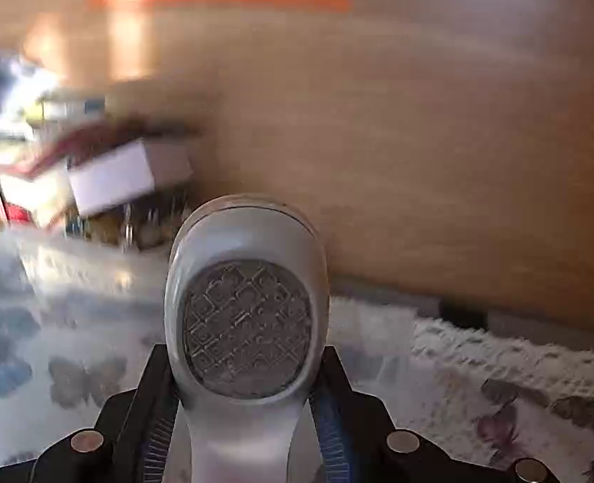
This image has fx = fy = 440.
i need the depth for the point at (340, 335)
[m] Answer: 0.291
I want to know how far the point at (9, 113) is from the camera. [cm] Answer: 26.7
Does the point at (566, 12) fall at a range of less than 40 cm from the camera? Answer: yes
